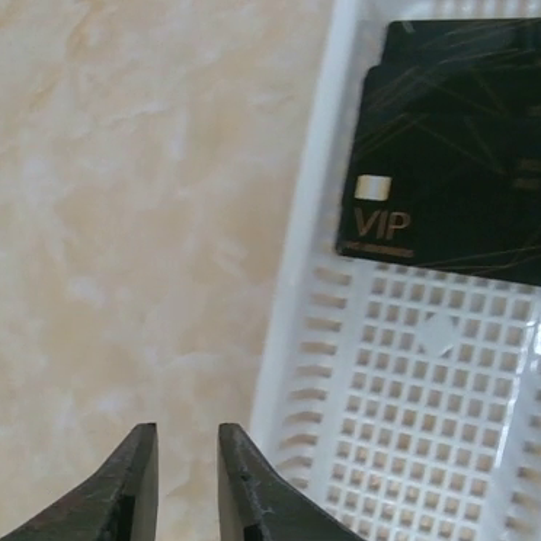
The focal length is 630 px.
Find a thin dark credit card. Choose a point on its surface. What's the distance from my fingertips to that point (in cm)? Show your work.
Where the fingertips would meet: pixel (187, 434), depth ~ 14.9 cm
Thin dark credit card: pixel (474, 191), depth ~ 21.7 cm
Forward = object depth - fingertip depth = 21.7 - 14.9 = 6.8 cm
Right of the fingertips ~ 9.8 cm
Down from the fingertips ~ -7.5 cm
Straight-line distance = sqrt(forward**2 + right**2 + down**2) = sqrt(6.8**2 + 9.8**2 + (-7.5)**2) = 14.1 cm
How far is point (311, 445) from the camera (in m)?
0.263
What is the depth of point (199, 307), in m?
0.288
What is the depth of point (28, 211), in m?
0.332
